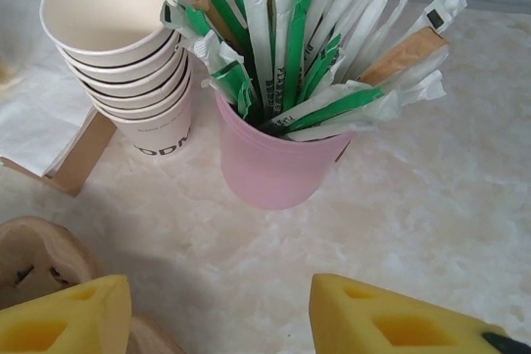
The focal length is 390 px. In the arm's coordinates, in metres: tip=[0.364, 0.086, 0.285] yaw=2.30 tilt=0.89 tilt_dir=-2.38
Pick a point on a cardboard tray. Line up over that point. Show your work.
Cardboard tray: pixel (71, 177)
Where the gripper would land: (231, 319)
Error right in the picture ~ -0.151 m
Error up in the picture ~ 0.124 m
Picture right, in the arm's axes = (cos(yaw), sin(yaw)) = (cos(2.30), sin(2.30)) = (-0.666, 0.746)
Picture up, in the arm's axes = (-sin(yaw), cos(yaw)) = (-0.746, -0.666)
Move = error right * picture right + error up * picture up = -0.151 * (-0.666, 0.746) + 0.124 * (-0.746, -0.666) = (0.008, -0.195) m
New position = tip + move = (0.364, 0.086) + (0.008, -0.195) = (0.372, -0.109) m
Distance to move = sqrt(0.008**2 + (-0.195)**2) = 0.195 m
Already lined up (within 0.02 m)? 0.195 >= 0.02, so no
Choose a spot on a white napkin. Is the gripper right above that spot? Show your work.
White napkin: pixel (26, 121)
Where the gripper would land: (231, 319)
Error right in the picture ~ -0.195 m
Error up in the picture ~ 0.175 m
Picture right, in the arm's axes = (cos(yaw), sin(yaw)) = (cos(2.30), sin(2.30)) = (-0.666, 0.746)
Picture up, in the arm's axes = (-sin(yaw), cos(yaw)) = (-0.746, -0.666)
Move = error right * picture right + error up * picture up = -0.195 * (-0.666, 0.746) + 0.175 * (-0.746, -0.666) = (-0.001, -0.262) m
New position = tip + move = (0.364, 0.086) + (-0.001, -0.262) = (0.363, -0.176) m
Distance to move = sqrt((-0.001)**2 + (-0.262)**2) = 0.262 m
Lined up (within 0.02 m)? 0.262 >= 0.02, so no
